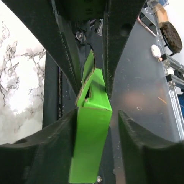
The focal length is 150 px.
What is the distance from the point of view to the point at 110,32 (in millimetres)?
95

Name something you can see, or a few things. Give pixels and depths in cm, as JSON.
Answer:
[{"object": "box", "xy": [91, 142], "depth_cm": 12.2}]

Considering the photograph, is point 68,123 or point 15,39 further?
point 15,39

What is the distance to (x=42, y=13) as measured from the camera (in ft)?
0.268

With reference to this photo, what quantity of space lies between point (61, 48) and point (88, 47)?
313 millimetres

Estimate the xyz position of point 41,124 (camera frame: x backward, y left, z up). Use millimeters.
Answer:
(-268, 88, -57)

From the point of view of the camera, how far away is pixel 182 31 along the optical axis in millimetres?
2135

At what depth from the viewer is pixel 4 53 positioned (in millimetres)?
270

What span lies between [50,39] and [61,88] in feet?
0.742

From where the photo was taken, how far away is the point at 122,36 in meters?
0.098

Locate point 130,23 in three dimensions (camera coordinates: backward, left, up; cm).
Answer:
(-9.0, -2.3, 4.1)

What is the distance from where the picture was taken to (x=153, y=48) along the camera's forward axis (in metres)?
0.643

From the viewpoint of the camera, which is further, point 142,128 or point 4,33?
point 4,33

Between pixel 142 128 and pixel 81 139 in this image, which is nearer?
pixel 142 128

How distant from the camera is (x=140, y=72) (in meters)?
0.535

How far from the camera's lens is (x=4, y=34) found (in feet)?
0.924

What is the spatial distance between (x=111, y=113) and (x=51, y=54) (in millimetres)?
61
